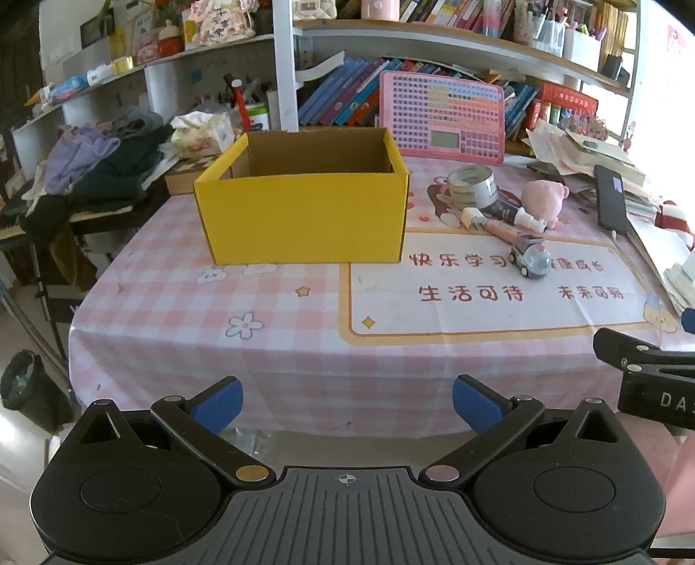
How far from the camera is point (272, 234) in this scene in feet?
1.222

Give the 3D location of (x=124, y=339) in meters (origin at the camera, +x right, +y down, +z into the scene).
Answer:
(-0.266, 0.046, 0.315)

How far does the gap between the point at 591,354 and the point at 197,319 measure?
1.481 ft

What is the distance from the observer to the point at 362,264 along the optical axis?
40.1 cm

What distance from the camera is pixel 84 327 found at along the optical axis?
0.318 m

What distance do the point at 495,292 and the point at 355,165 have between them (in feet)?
1.012

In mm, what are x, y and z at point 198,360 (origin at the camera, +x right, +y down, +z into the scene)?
(-162, 64, 320)

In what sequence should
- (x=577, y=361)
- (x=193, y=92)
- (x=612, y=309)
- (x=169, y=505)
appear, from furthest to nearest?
1. (x=193, y=92)
2. (x=612, y=309)
3. (x=577, y=361)
4. (x=169, y=505)

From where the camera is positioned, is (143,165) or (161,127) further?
(161,127)

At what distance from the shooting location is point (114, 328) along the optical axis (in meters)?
0.321

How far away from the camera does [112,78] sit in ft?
1.952

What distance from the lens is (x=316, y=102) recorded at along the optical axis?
2.381ft

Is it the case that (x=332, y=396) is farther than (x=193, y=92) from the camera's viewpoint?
No

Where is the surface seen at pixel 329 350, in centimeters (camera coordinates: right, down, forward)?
(-1.8, 4.7, 30.6)

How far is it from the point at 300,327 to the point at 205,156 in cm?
49.6

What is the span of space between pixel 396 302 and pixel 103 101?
4.356ft

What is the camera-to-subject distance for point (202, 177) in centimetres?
33.8

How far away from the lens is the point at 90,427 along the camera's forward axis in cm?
6.6

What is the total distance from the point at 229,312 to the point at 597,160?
786 mm

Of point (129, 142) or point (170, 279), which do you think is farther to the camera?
point (129, 142)

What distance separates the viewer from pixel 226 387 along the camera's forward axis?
4.74 inches

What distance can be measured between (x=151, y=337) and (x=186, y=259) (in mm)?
141

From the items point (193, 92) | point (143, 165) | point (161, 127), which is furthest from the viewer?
point (193, 92)
